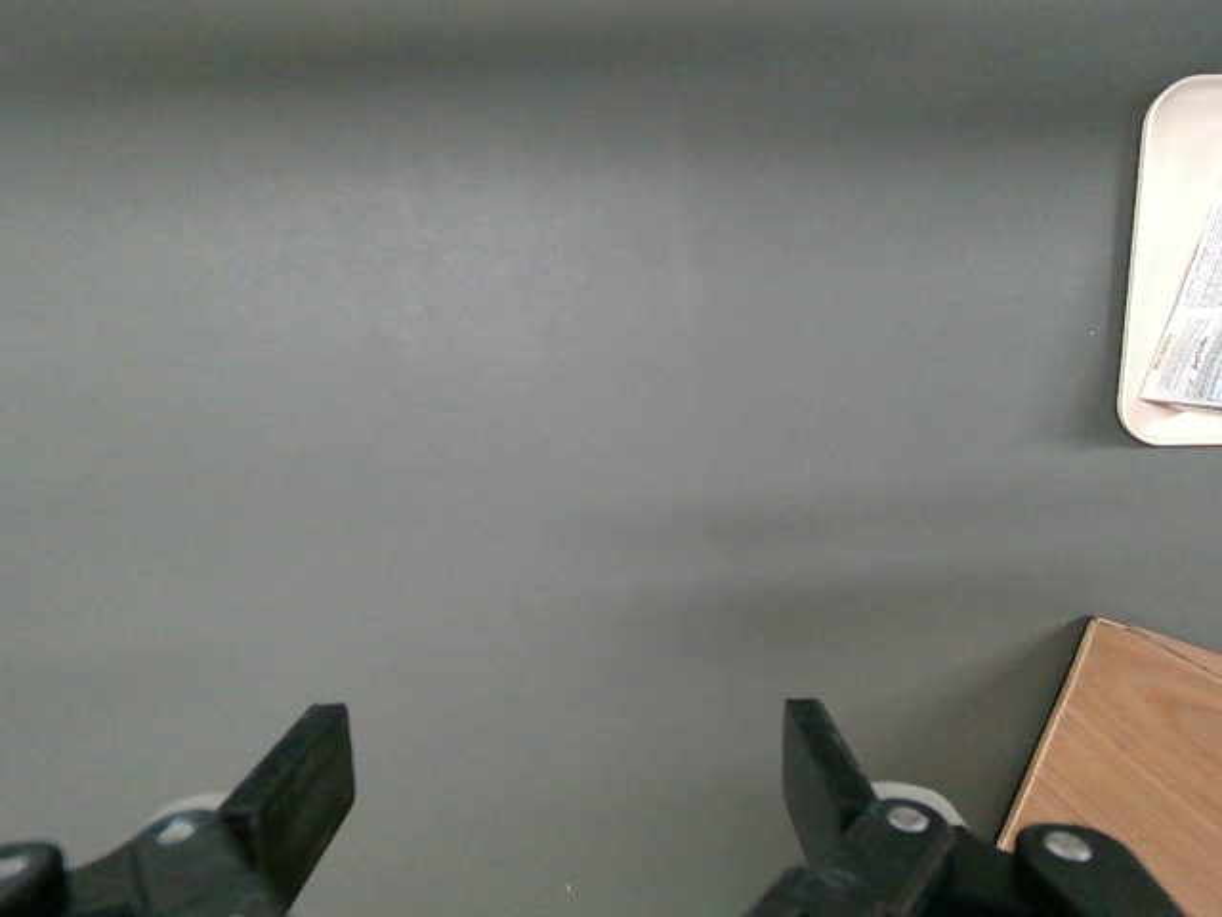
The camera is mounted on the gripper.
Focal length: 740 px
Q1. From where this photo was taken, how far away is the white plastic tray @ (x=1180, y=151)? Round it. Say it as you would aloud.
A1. fifty-three centimetres

